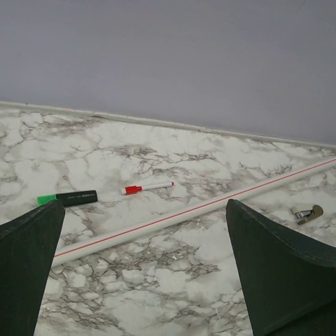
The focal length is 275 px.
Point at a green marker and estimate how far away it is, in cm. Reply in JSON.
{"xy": [68, 198], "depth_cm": 49.6}
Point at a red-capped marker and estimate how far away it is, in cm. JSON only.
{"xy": [148, 187], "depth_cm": 55.7}
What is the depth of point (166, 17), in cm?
44.0
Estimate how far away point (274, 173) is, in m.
0.667
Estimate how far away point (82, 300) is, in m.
0.433
